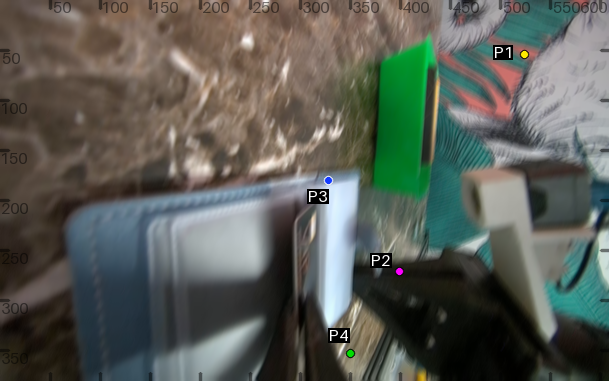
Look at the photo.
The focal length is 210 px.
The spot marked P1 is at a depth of 51.4 centimeters.
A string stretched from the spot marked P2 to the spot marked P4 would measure 10.3 centimeters.
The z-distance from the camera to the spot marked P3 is 13.3 centimeters.
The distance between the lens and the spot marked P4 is 20.4 centimeters.
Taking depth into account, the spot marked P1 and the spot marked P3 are 71.4 centimeters apart.
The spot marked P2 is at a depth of 16.2 centimeters.
